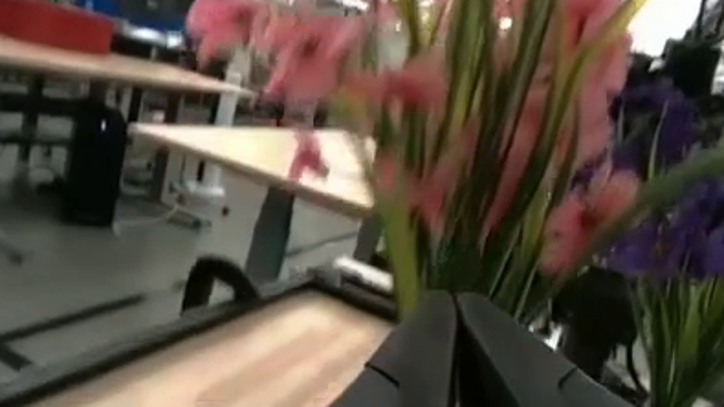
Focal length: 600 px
Check if point (26, 48) is closer to camera than point (13, 154). (Y/N)
Y
Kindly provide the distance between point (354, 98) and point (26, 48). In meters, please.
3.04 meters
How far is point (13, 26) from me, looking through this camera, in meters?
2.96 meters
the depth at point (354, 98), in meters?
0.19 meters
Camera distance of point (33, 59), in meters?
2.50 meters
How far is point (52, 131) from where the picture was taken, in meters?
3.64 meters
Work out how far point (103, 404) is from the camera's viewpoint. In meters, please.
0.47 meters
Estimate how far point (52, 131) lies from point (13, 154) in the physical scene. In meters, please.
0.29 meters
